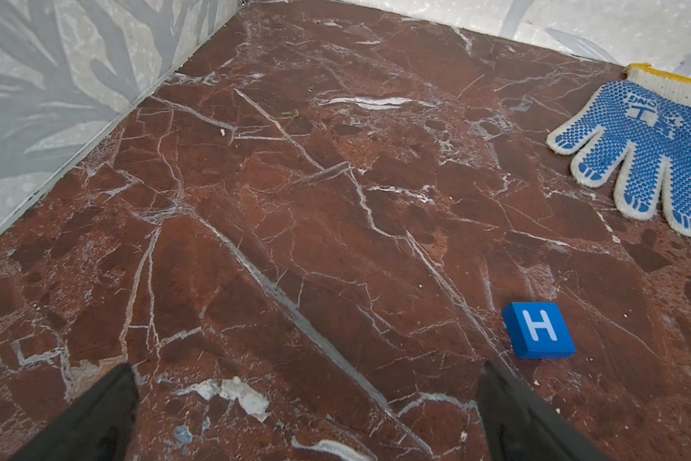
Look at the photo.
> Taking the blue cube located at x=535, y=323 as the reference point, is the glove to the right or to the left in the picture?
Right.
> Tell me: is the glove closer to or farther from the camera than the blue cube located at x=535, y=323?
Farther.
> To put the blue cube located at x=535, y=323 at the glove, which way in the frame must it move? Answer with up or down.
Up.
